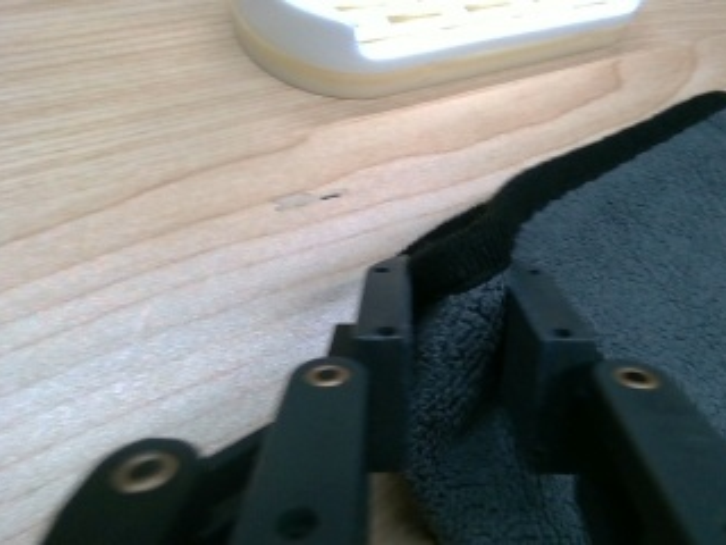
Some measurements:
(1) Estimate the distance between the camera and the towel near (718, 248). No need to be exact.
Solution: 129 mm.
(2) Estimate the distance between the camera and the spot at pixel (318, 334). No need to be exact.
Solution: 111 mm.
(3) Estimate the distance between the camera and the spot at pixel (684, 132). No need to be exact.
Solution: 156 mm.
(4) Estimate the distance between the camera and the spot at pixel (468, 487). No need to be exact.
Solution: 82 mm.
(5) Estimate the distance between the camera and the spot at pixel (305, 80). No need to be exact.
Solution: 146 mm.
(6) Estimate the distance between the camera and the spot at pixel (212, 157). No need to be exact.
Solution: 132 mm.
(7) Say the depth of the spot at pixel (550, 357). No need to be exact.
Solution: 71 mm.
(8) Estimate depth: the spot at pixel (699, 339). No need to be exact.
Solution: 107 mm.
